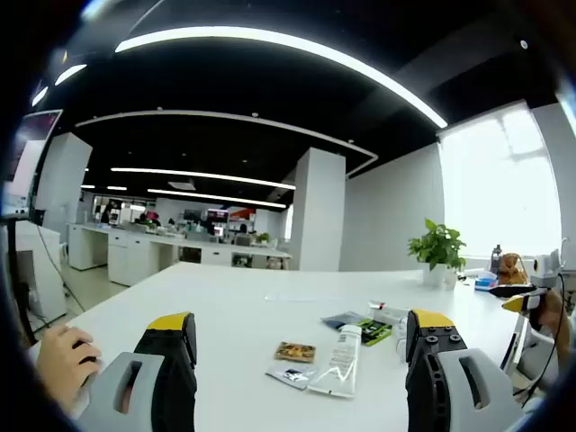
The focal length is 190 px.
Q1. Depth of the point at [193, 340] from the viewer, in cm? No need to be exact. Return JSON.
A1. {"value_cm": 8}

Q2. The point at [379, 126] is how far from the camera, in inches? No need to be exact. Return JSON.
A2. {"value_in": 89}

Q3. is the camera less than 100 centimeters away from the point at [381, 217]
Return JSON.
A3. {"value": false}

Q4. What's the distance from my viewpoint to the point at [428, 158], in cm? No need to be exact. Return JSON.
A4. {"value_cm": 213}

